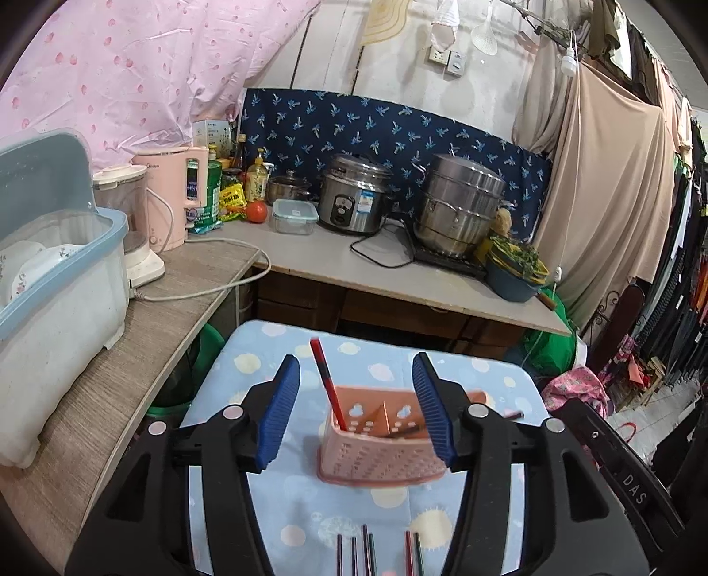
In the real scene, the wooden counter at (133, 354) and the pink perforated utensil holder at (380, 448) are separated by 360 millimetres, point to point.
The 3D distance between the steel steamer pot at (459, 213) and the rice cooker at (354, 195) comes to 345 millimetres.
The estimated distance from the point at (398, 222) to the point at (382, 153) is 333 millimetres.
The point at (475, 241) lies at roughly 849 millimetres from the camera.
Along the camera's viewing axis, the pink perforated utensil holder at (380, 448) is 232 millimetres out.
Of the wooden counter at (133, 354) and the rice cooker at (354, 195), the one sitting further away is the rice cooker.
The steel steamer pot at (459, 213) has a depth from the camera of 782 millimetres.
